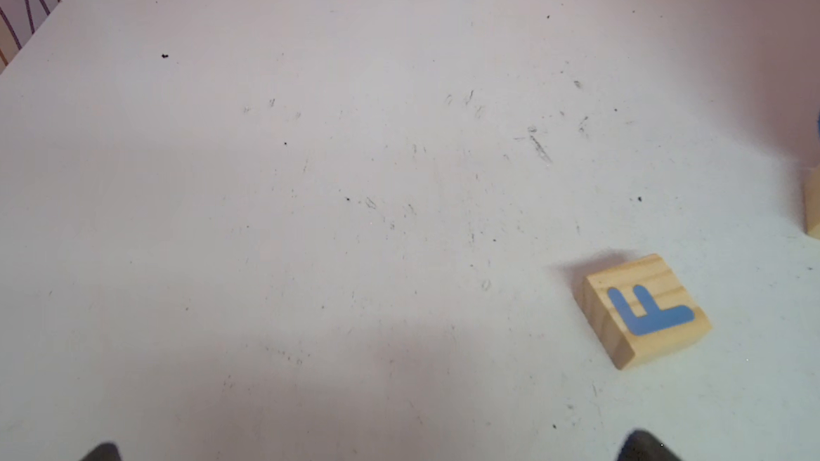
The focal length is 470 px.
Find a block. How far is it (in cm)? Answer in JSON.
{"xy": [647, 318], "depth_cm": 15.7}
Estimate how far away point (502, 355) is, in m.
0.166
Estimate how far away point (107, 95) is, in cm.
26.2
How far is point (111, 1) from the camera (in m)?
0.320
